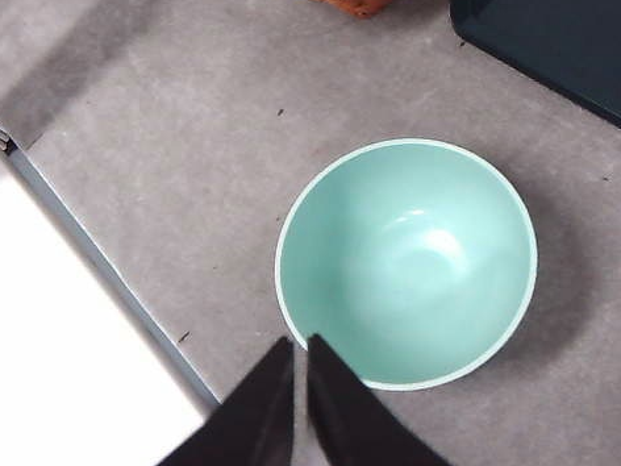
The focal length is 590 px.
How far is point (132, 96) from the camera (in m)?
0.451
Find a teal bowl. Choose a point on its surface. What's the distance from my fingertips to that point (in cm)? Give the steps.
Where the fingertips would meet: at (301, 355), depth ≈ 12.3 cm
Teal bowl: at (408, 254), depth ≈ 32.4 cm
Ahead = object depth - fingertip depth = 32.4 - 12.3 = 20.1 cm
Right of the fingertips ≈ 6.0 cm
Down from the fingertips ≈ -0.7 cm
Distance = √(ahead² + right² + down²) = √(20.1² + 6.0² + (-0.7)²) = 21.0 cm
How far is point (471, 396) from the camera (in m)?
0.290
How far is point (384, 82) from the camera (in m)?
0.375
